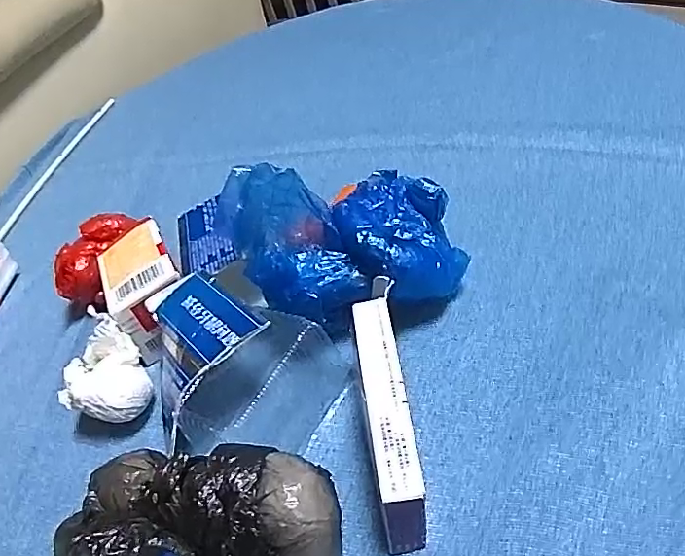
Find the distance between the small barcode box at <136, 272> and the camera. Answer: About 34.7 centimetres.
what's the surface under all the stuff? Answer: a table covered with blue cloth
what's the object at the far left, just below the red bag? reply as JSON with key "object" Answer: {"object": "knotted white plastic bag"}
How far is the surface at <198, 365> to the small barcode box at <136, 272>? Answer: About 10.6 centimetres.
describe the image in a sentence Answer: Several knotted plastic bags in different colours, some small cardboard boxes and a clear plastic package are clustered together on a round blue surface.
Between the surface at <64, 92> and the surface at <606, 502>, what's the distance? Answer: About 86.3 centimetres.
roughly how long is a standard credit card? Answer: about 8.6 cm
